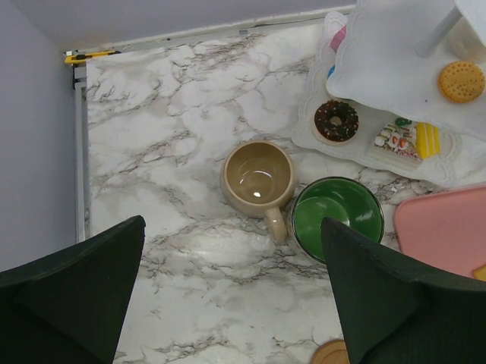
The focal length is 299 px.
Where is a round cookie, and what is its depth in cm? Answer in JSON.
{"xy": [461, 81], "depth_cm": 33.1}
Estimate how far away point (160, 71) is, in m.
0.50
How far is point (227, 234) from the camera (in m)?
0.44
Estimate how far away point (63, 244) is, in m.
0.45
